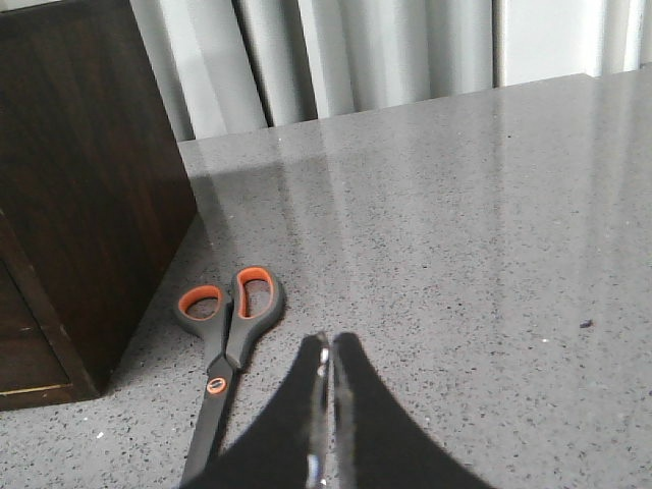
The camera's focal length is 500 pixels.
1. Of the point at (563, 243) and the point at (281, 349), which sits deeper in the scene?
The point at (563, 243).
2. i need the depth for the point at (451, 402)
0.255 metres.
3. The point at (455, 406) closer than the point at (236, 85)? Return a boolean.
True
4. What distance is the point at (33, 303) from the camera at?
0.260 metres.
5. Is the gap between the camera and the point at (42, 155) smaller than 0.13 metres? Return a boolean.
False
